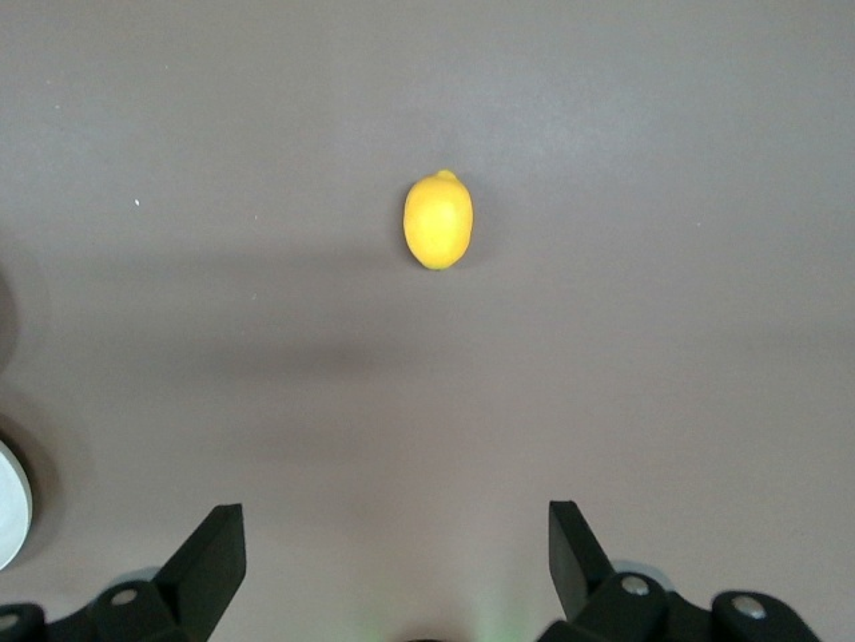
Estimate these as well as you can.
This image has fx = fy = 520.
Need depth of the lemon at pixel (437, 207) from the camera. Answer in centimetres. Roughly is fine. 46 cm
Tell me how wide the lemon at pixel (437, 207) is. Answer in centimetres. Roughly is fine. 6 cm
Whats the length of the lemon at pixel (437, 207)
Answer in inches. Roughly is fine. 3 in
